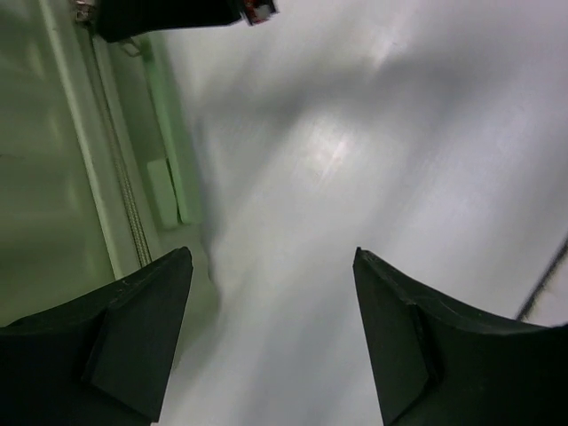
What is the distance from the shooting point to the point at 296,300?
0.30 meters

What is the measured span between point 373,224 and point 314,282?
70 millimetres

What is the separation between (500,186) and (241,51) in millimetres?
244

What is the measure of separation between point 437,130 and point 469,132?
1.01 inches

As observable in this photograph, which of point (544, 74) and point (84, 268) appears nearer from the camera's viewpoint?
point (84, 268)

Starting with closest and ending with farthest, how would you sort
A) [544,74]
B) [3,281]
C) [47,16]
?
[3,281] < [47,16] < [544,74]

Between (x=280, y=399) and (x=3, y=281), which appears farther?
(x=280, y=399)

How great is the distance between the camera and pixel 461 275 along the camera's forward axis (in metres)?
0.28

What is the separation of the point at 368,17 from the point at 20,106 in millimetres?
259

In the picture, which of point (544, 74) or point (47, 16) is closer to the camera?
point (47, 16)

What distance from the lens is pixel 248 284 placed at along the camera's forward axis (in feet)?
0.99

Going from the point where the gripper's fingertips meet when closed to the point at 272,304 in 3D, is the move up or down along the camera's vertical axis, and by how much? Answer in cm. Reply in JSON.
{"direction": "down", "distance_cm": 6.1}

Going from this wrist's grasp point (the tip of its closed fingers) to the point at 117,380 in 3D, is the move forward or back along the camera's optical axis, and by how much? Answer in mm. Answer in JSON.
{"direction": "back", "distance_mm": 64}

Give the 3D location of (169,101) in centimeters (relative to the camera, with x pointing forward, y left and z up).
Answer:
(25.8, 8.8, 8.3)

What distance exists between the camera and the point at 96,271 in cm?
16.2

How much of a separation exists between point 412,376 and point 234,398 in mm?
267

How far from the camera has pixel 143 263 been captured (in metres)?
0.18

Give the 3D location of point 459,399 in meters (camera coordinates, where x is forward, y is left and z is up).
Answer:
(0.064, -0.032, -0.035)

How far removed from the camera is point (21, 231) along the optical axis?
13.4cm

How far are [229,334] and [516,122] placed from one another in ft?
0.98

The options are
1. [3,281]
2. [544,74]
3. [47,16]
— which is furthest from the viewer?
[544,74]

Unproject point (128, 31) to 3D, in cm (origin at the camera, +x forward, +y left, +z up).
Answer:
(18.0, 8.3, 9.5)

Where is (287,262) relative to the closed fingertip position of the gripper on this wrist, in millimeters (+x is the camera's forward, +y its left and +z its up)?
(150, -6, -23)

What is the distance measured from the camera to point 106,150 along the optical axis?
176mm

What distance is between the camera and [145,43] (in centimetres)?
23.7

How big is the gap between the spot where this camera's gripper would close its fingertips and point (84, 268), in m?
0.09

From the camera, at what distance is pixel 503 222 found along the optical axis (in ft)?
0.92
